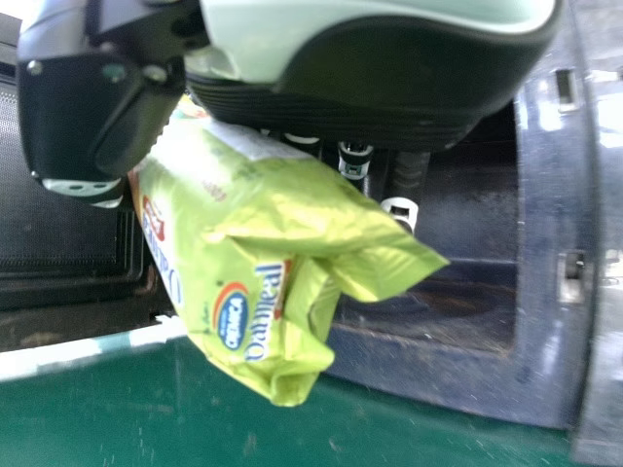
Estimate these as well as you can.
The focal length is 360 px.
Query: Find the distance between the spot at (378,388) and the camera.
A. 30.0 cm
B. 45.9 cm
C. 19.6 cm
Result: C. 19.6 cm
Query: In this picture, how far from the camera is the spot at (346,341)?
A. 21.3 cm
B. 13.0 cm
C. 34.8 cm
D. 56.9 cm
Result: A. 21.3 cm
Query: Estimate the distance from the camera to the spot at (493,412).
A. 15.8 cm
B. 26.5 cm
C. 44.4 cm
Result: A. 15.8 cm
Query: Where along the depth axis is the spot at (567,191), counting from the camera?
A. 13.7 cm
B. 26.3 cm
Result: A. 13.7 cm
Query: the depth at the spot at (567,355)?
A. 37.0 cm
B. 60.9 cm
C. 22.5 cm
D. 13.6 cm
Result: D. 13.6 cm
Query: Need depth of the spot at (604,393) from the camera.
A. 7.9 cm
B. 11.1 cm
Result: B. 11.1 cm
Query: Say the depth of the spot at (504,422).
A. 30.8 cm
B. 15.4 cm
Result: B. 15.4 cm
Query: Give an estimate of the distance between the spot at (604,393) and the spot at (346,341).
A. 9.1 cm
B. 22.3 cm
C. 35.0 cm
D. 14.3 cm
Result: D. 14.3 cm
